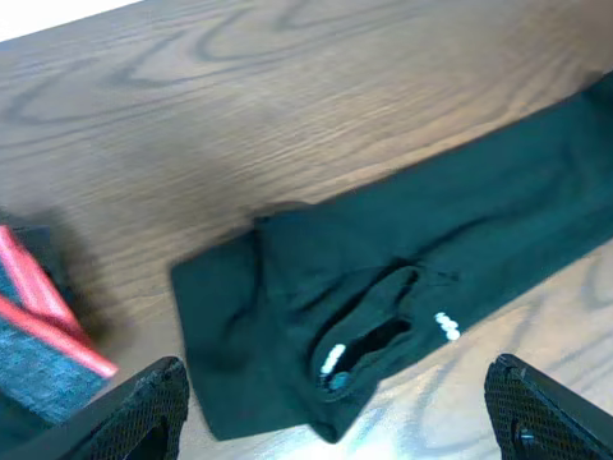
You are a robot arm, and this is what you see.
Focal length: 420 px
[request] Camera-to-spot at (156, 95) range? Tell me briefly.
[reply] Looks like 18.5 inches.
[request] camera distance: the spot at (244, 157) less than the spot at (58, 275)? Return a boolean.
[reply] False
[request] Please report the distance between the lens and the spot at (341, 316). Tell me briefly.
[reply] Roughly 14.6 inches.
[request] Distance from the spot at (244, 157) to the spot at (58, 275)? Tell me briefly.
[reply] ~8.0 inches
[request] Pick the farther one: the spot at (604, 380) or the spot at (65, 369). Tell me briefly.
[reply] It's the spot at (604, 380).
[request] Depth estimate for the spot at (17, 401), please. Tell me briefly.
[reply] It's roughly 10.1 inches from the lens.
